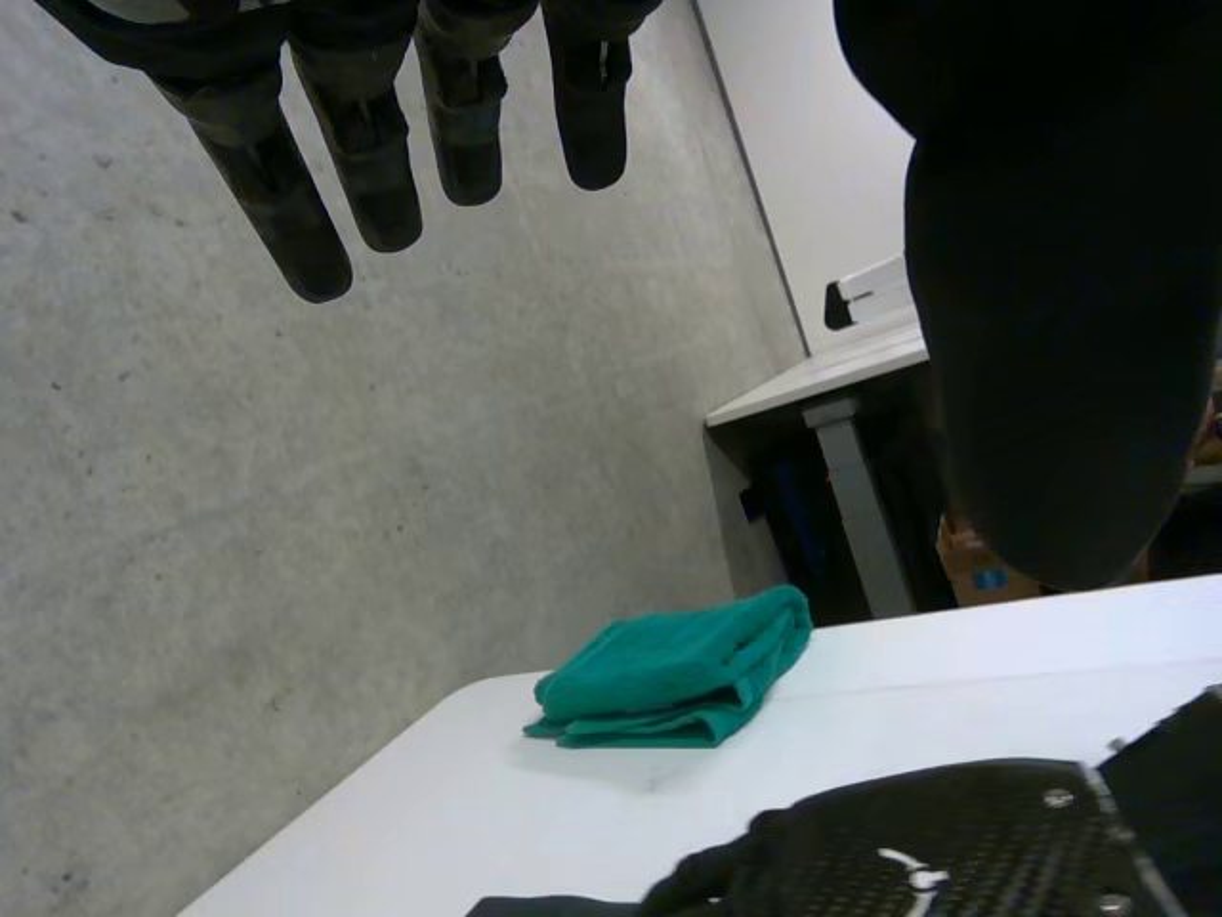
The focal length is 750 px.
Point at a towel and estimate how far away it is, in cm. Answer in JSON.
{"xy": [659, 679], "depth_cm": 58.5}
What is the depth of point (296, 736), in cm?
73.7
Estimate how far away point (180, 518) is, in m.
0.69
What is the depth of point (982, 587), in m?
1.70
